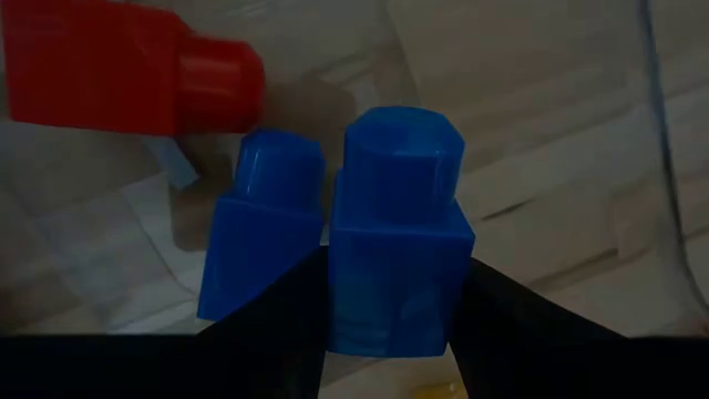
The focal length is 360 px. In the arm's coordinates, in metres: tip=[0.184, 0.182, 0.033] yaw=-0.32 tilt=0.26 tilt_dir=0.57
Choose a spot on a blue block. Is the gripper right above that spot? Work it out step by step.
Blue block: at (393, 234)
Where the gripper would land: (390, 265)
Error right in the image ≈ -0.007 m
Error up in the image ≈ 0.017 m
Image right, in the arm's axes = (cos(yaw), sin(yaw)) = (cos(-0.32), sin(-0.32)) = (0.949, -0.315)
Image up, in the arm's axes = (-sin(yaw), cos(yaw)) = (0.315, 0.949)
Move = error right · image right + error up · image up = -0.007 · (0.949, -0.315) + 0.017 · (0.315, 0.949) = (-0.001, 0.018) m
New position = tip + move = (0.184, 0.182) + (-0.001, 0.018) = (0.183, 0.200) m
Distance to move = √((-0.001)² + 0.018²) = 0.018 m
Lined up (within 0.02 m)? 0.018 < 0.02, so yes
